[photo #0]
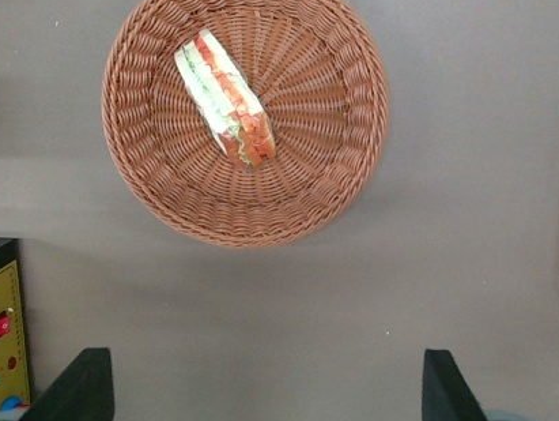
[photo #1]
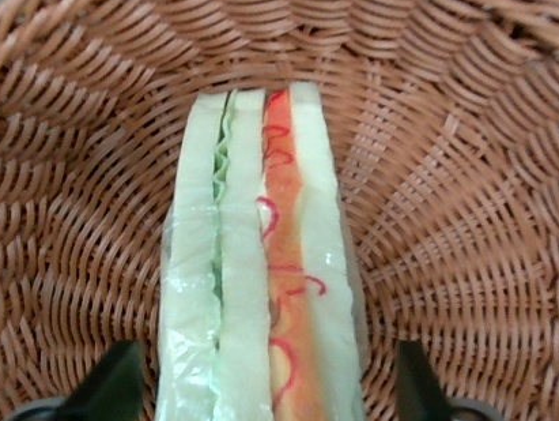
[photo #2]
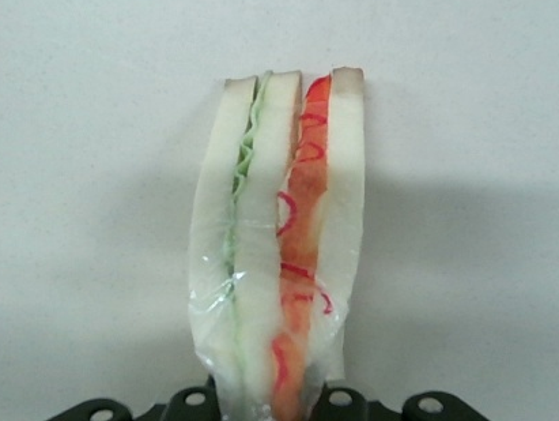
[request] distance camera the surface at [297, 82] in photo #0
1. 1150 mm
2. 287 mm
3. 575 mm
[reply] 3
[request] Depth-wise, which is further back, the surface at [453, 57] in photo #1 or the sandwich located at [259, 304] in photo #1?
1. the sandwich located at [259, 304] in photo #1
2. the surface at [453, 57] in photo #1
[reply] 2
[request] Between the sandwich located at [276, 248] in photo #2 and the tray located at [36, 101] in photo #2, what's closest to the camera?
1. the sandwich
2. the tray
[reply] 1
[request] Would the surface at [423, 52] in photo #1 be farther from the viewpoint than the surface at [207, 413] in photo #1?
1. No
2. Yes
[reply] 2
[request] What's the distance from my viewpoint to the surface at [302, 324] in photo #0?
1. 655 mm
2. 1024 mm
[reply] 1
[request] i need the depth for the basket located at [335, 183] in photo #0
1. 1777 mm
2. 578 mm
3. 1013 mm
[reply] 2
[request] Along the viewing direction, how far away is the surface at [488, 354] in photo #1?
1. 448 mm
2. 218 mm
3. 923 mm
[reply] 2
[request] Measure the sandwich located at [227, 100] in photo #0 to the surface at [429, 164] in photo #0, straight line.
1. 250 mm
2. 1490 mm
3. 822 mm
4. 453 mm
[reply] 1
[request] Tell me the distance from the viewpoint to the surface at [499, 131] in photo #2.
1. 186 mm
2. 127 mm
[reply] 1
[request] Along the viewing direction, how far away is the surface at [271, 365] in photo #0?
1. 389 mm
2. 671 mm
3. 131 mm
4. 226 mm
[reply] 2
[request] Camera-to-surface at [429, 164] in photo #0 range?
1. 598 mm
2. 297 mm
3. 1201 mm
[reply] 1
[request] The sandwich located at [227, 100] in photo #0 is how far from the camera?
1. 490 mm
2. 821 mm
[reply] 1
